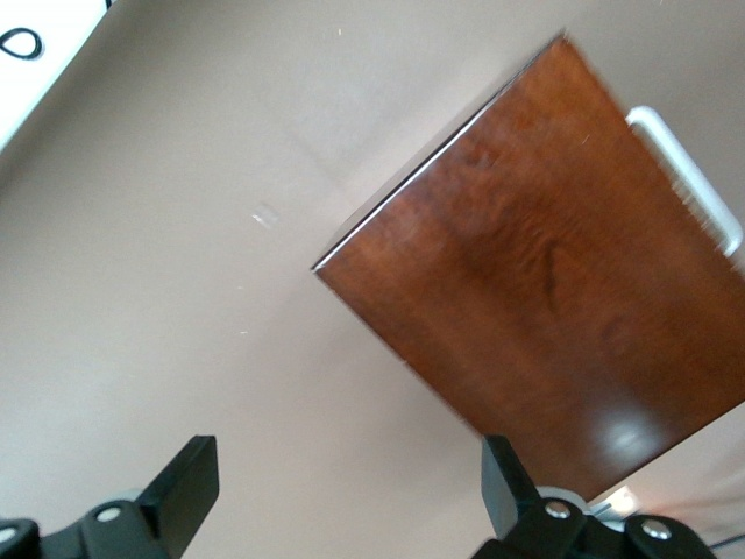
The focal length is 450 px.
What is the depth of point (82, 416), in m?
0.671
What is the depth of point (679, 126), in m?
0.518
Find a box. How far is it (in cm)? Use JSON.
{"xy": [548, 316], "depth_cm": 37.3}
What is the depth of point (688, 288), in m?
0.362
